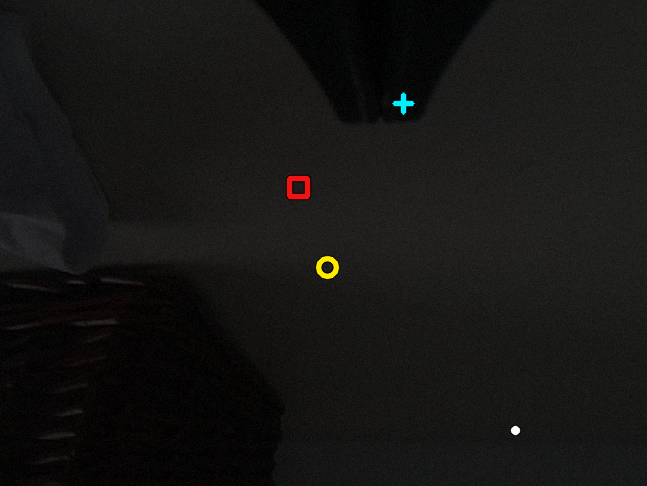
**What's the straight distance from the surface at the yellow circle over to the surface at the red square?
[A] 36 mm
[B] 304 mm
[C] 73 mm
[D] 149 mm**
[C] 73 mm

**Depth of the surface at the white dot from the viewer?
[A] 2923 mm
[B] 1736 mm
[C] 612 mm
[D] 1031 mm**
[C] 612 mm

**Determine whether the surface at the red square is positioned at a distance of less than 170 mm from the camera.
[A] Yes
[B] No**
[B] No

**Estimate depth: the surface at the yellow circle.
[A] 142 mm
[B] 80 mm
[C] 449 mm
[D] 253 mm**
[C] 449 mm

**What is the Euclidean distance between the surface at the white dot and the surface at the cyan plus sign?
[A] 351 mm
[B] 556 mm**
[B] 556 mm

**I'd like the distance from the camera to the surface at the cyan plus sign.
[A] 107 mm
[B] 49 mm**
[A] 107 mm

